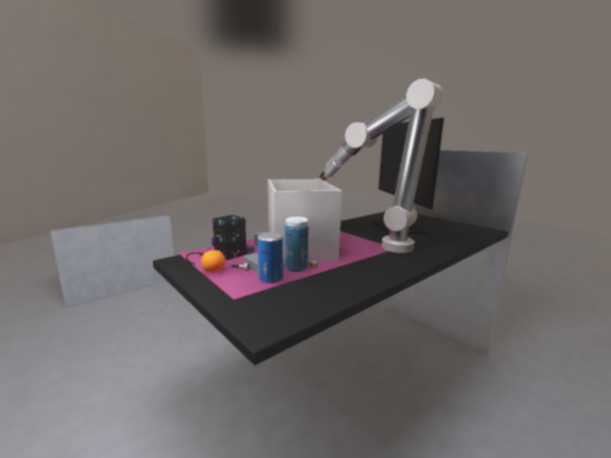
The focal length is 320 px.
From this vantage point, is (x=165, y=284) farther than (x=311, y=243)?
Yes

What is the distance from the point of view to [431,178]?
1124 mm

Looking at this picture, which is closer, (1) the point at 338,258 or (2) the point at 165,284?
(1) the point at 338,258

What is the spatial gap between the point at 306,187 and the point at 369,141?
288mm

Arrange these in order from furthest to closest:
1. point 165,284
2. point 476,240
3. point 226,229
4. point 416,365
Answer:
1. point 165,284
2. point 416,365
3. point 476,240
4. point 226,229

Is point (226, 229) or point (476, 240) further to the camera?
point (476, 240)

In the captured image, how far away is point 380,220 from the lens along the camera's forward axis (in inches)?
58.34

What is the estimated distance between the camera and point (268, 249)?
0.797 meters

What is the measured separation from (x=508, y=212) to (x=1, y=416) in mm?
2131

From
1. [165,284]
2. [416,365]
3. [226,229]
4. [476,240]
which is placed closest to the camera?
[226,229]

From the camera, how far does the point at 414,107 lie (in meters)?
0.944

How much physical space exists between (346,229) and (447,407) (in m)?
0.799

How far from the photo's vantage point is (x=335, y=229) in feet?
3.169

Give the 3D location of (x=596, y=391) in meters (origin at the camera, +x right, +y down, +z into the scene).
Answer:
(1.216, 0.681, 1.328)

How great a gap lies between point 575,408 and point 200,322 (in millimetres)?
1732

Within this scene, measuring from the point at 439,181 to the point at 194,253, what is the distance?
1.197 meters

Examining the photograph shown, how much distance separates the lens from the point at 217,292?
77.8 centimetres

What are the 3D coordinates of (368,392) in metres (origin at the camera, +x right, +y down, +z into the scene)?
(0.260, 0.671, 1.302)

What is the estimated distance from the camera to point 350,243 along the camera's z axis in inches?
45.80

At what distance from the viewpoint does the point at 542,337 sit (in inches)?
66.93

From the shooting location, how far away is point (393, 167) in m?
1.422

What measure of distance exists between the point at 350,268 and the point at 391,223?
240 millimetres

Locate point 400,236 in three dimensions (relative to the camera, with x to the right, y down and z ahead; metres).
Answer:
(0.321, 0.024, 1.073)
